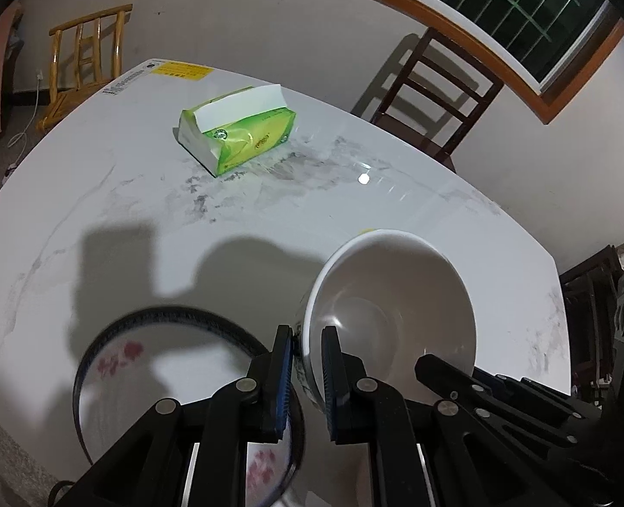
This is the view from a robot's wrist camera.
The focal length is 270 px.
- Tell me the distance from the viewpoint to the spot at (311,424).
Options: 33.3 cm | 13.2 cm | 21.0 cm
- 21.0 cm
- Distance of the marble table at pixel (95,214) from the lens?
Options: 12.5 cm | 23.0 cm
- 23.0 cm
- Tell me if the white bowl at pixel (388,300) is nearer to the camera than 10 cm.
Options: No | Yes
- No
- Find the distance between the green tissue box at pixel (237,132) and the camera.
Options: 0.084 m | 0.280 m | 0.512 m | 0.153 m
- 0.280 m
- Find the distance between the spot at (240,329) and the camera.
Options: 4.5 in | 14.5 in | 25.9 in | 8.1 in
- 8.1 in
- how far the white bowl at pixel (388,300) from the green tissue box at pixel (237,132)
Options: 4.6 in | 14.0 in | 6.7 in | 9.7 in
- 9.7 in
